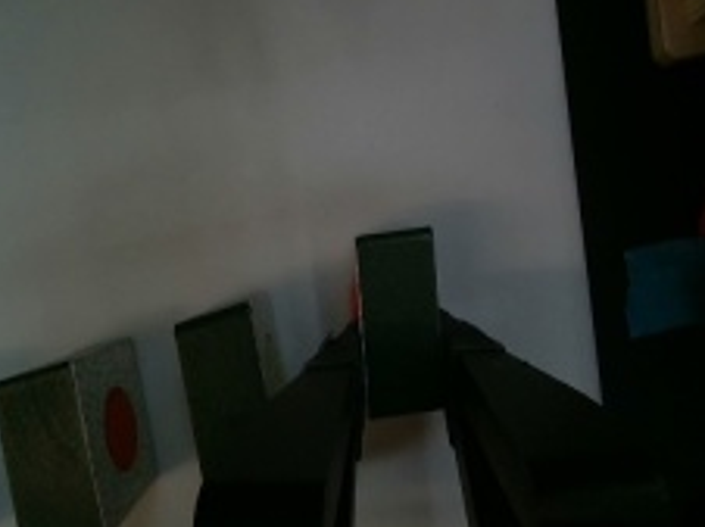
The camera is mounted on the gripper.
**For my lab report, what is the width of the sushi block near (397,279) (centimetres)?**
2.0cm

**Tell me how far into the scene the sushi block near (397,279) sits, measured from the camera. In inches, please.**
4.8in

